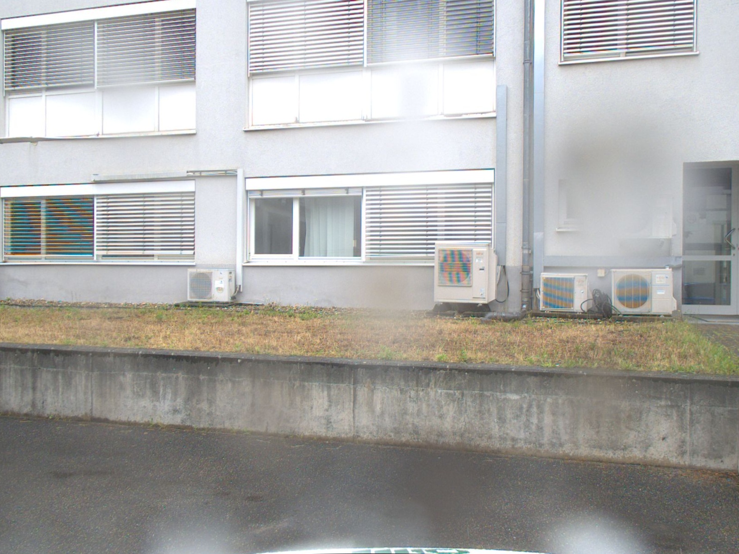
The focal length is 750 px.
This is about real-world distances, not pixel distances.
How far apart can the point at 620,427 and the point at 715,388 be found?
75 centimetres

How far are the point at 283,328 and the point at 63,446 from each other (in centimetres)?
321

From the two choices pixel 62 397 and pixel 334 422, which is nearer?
pixel 334 422

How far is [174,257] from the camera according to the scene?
529 inches

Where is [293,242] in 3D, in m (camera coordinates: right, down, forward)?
(-1.54, -0.66, 14.95)

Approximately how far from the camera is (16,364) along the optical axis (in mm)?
7493

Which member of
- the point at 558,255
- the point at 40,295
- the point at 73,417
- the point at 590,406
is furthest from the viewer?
the point at 40,295

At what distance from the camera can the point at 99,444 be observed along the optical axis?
22.4 feet

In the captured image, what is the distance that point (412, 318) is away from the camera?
10898 millimetres

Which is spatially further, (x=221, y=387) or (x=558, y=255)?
(x=558, y=255)

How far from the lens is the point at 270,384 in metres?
6.68

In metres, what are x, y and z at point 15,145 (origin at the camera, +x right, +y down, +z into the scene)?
(-6.77, -2.40, 14.28)

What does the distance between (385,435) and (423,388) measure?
0.50 m

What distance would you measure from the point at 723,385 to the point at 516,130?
653cm

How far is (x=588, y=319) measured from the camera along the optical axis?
10.4m

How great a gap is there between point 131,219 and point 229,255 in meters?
2.11

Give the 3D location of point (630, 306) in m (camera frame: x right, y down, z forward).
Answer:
(3.66, 0.40, 10.47)

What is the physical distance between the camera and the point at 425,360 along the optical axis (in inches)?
260

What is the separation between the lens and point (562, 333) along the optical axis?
8.64 m

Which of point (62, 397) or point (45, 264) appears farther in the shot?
point (45, 264)

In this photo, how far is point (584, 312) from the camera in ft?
35.0

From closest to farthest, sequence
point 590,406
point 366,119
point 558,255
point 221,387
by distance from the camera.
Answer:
point 590,406, point 221,387, point 558,255, point 366,119

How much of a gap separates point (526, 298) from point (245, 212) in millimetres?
4968
